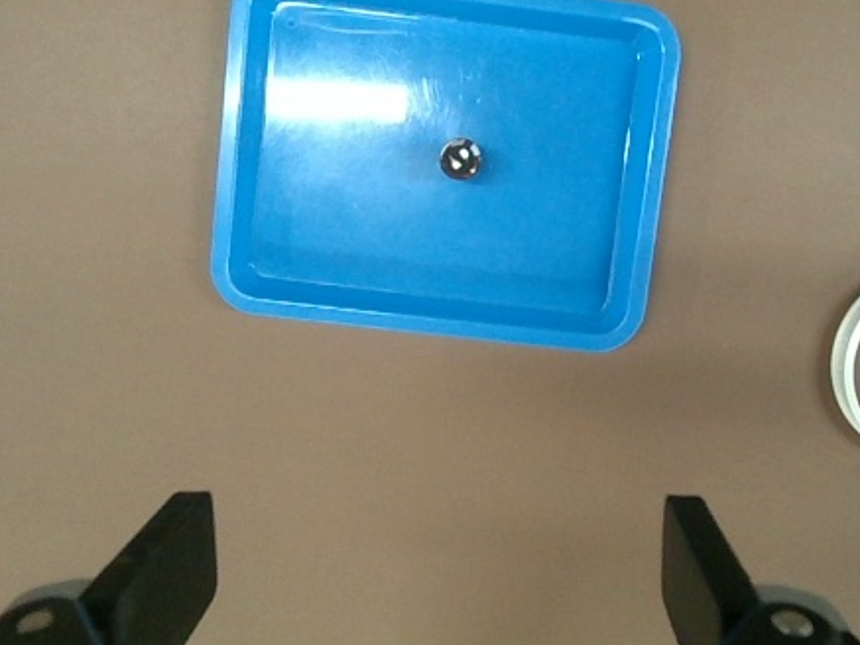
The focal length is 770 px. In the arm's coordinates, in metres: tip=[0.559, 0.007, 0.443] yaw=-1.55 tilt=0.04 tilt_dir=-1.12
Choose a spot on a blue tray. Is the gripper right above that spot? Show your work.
Blue tray: at (447, 144)
Spot straight below the gripper: (456, 288)
Gap right in the image ≈ -0.004 m
Gap up in the image ≈ 0.110 m
Image right, in the arm's axes = (cos(yaw), sin(yaw)) = (cos(-1.55), sin(-1.55)) = (0.021, -1.000)
Image up, in the arm's axes = (-sin(yaw), cos(yaw)) = (1.000, 0.021)
Move = gap right × image right + gap up × image up = -0.004 × (0.021, -1.000) + 0.110 × (1.000, 0.021) = (0.110, 0.006) m
New position = tip + move = (0.559, 0.007) + (0.110, 0.006) = (0.669, 0.013) m
Length of the move = √(0.110² + 0.006²) = 0.110 m
Lined up (within 0.02 m)? 0.110 ≥ 0.02, so no
